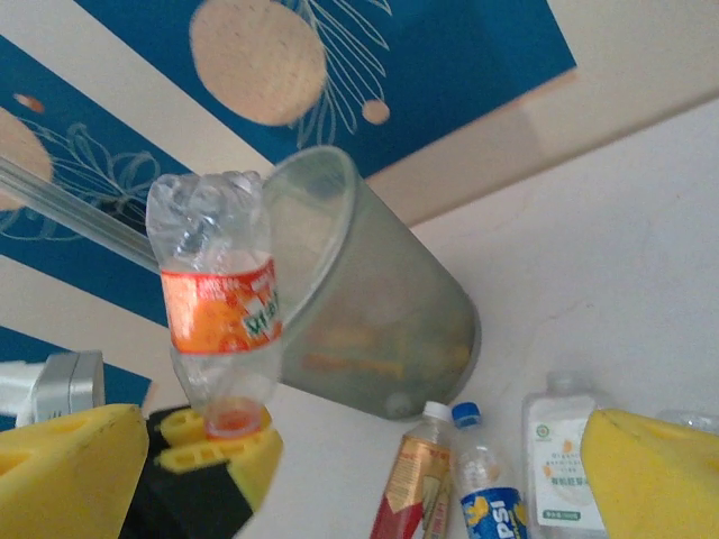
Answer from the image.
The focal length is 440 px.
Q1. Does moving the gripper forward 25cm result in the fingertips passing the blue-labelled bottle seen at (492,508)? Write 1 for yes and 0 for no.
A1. 1

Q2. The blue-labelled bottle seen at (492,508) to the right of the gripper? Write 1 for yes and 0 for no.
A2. 1

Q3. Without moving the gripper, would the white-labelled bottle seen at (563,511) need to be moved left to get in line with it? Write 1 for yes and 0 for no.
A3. 1

